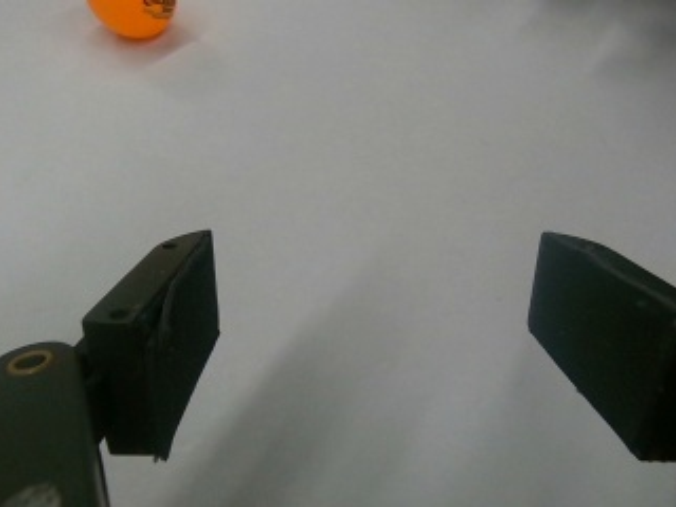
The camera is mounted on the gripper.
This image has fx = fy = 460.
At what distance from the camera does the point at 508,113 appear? around 0.221 metres
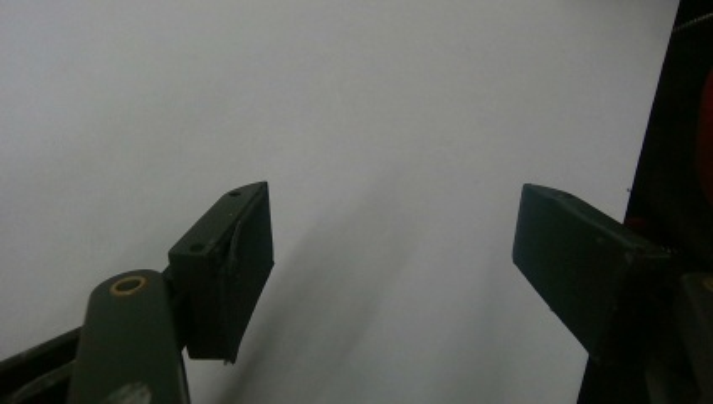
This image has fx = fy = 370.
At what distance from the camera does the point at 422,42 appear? around 0.189 metres
